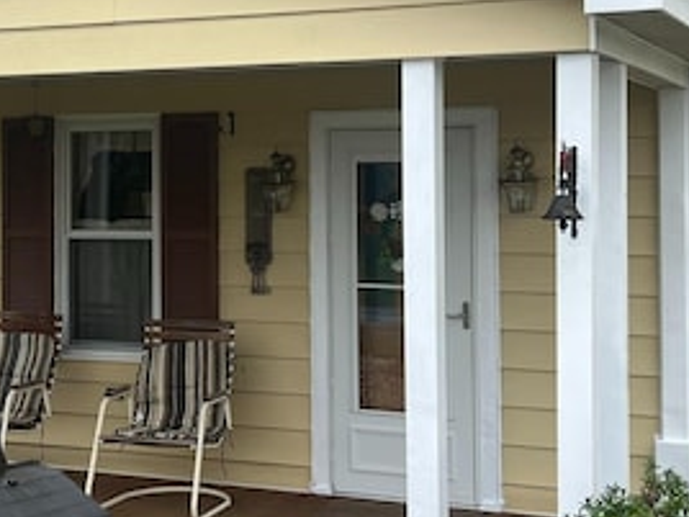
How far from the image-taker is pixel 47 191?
312 inches

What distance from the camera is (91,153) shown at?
799 cm

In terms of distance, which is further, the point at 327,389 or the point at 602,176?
the point at 327,389

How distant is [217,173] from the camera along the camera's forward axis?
25.0ft

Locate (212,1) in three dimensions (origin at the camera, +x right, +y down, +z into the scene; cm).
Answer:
(-49, -96, 541)

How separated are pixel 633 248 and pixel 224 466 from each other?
240cm

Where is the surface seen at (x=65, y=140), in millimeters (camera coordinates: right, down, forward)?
(-1542, -652, 7990)

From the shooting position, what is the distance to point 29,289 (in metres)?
7.99

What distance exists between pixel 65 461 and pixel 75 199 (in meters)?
1.45

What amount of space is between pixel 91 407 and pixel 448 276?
2.15m

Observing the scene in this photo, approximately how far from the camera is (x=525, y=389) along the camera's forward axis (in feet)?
23.6

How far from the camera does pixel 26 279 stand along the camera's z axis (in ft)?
26.2

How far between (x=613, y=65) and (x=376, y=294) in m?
2.22

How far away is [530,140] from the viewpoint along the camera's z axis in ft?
23.3

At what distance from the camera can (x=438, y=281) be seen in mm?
5222

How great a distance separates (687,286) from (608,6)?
221cm

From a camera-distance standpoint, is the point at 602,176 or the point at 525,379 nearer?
the point at 602,176

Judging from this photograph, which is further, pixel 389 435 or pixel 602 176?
pixel 389 435

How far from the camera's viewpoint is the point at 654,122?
6.93 metres

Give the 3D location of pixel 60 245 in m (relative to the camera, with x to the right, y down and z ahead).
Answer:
(-1.56, -0.07, 7.98)

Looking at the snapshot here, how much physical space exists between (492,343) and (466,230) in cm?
55
